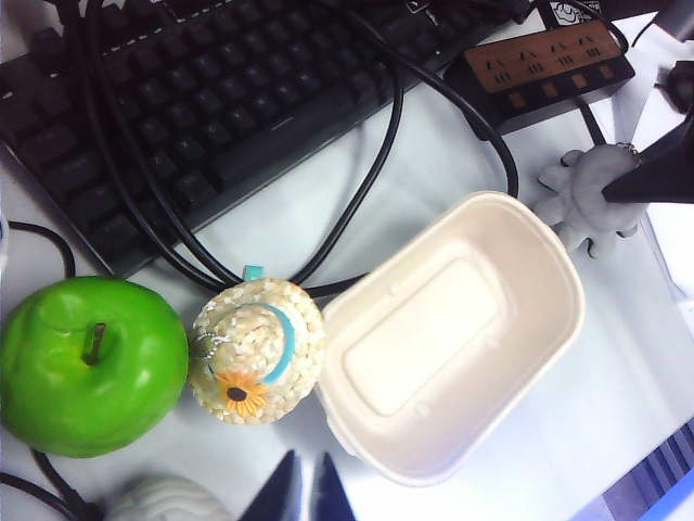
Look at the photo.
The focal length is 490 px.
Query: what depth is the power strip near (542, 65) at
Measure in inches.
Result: 17.2
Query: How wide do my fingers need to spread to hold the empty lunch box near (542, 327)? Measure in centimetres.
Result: 11.9
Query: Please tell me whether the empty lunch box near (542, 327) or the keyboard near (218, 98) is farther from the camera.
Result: empty lunch box
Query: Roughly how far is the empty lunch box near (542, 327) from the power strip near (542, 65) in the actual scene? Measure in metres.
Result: 0.235
